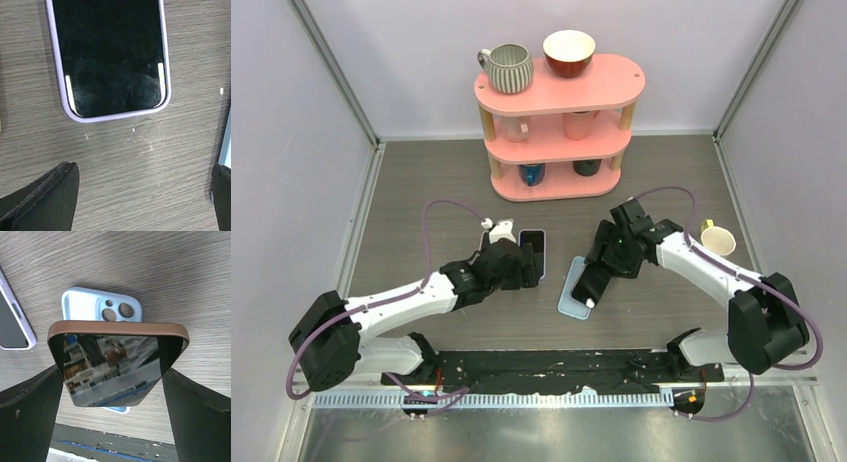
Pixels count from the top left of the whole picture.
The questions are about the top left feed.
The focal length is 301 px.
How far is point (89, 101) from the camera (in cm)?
19.4
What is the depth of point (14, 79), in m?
0.19
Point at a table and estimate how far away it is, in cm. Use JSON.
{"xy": [158, 180], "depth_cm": 23.5}
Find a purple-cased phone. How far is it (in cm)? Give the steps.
Pixel: (108, 34)
Endpoints: (51, 37), (165, 26)
Apparent span = √((165 − 51)² + (37 − 26)²) = 115 px
Real span ≈ 7.5 cm
Distance = focal length × real span / apparent span = 301 × 7.5 / 115 = 19.6 cm
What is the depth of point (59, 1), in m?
0.18
